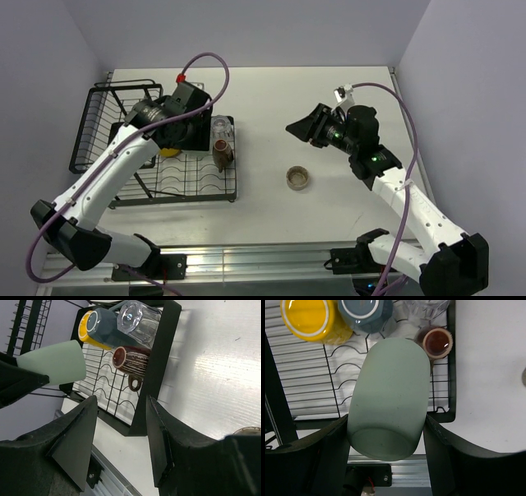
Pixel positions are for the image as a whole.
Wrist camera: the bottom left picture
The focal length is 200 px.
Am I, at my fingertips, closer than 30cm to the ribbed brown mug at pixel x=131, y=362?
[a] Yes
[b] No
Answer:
[a]
